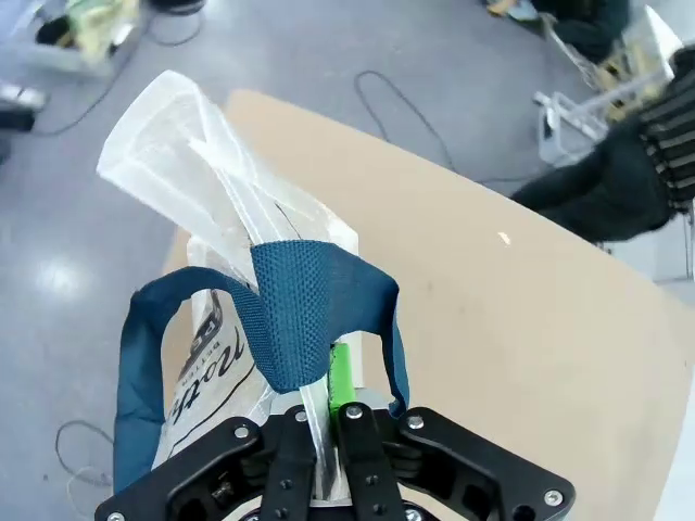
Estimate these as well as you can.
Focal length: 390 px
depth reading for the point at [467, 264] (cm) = 51.9
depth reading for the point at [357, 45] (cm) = 157.8
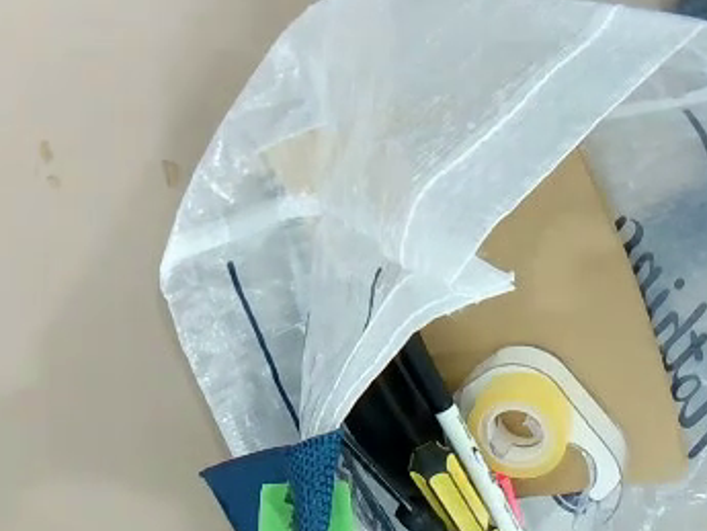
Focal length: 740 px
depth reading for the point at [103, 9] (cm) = 34.0
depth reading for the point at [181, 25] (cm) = 35.4
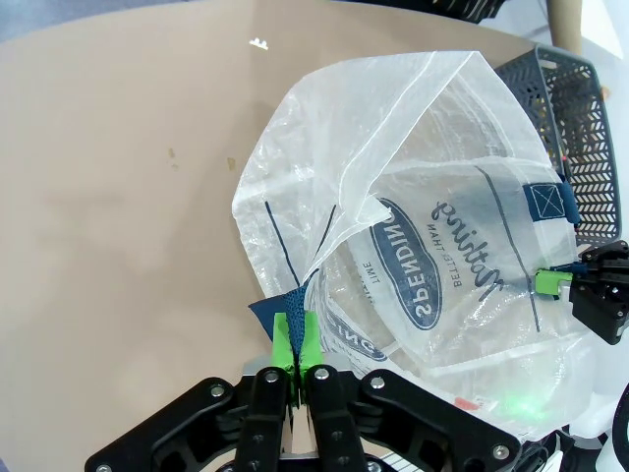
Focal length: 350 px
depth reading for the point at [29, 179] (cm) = 26.1
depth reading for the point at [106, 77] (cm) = 28.3
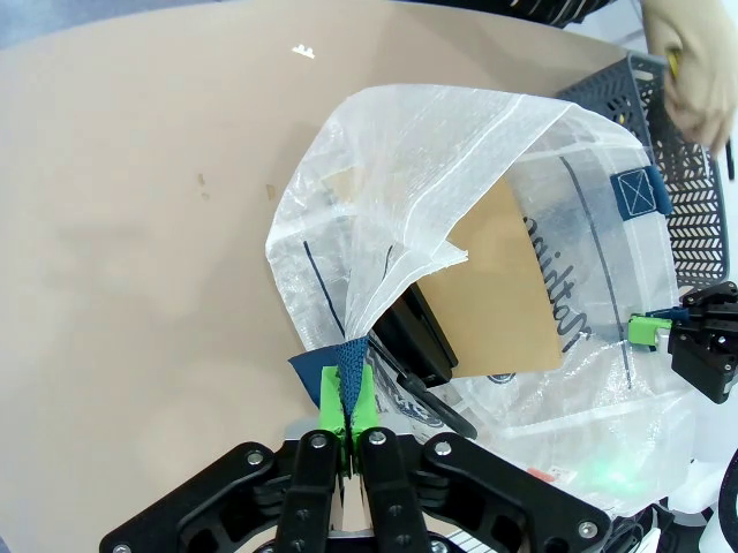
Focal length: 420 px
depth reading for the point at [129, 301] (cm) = 30.0
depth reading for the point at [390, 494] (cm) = 8.6
